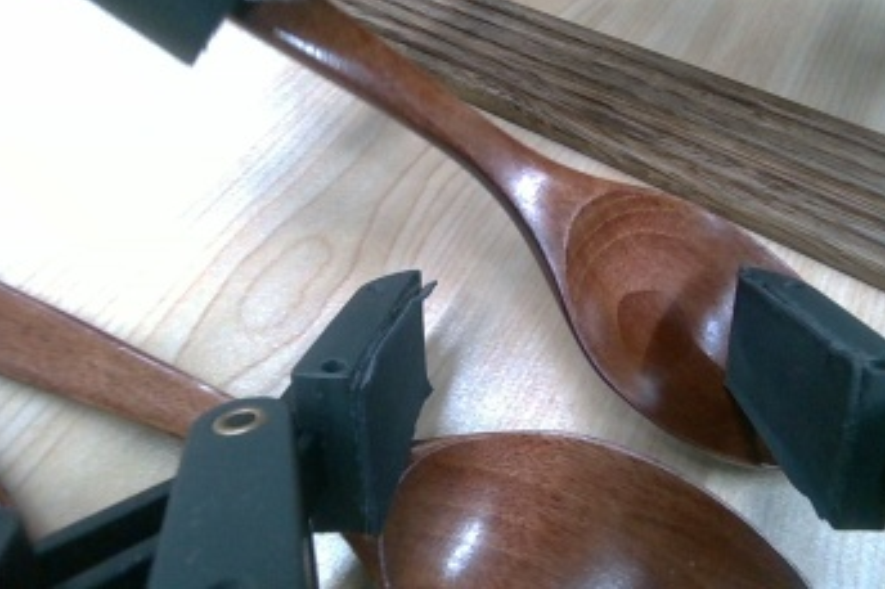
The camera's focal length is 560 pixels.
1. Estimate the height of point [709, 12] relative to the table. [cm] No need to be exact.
0
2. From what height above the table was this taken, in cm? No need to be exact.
10
